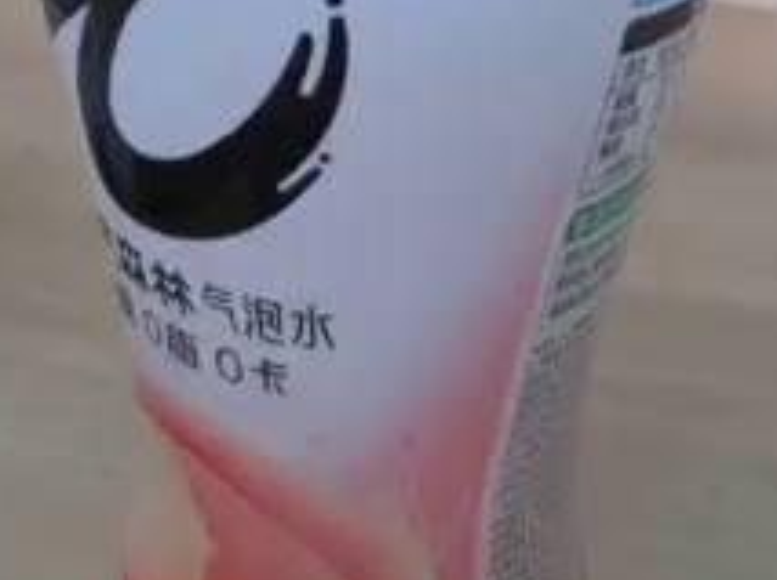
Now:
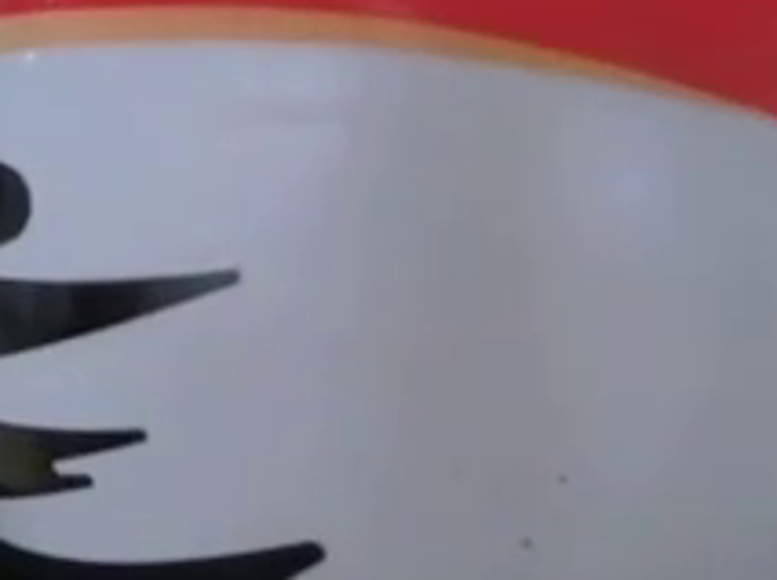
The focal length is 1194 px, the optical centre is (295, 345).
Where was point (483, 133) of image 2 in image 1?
out of view
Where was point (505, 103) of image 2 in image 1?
out of view
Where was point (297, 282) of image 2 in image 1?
out of view
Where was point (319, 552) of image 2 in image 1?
moved
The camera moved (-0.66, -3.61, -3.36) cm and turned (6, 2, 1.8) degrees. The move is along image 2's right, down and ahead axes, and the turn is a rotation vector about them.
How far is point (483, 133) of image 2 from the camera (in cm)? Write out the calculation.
Same point in image 1: out of view, so can't triangulate
Estimated depth ≈ 6.2 cm
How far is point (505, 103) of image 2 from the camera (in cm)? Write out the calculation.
Same point in image 1: out of view, so can't triangulate
Estimated depth ≈ 6.2 cm
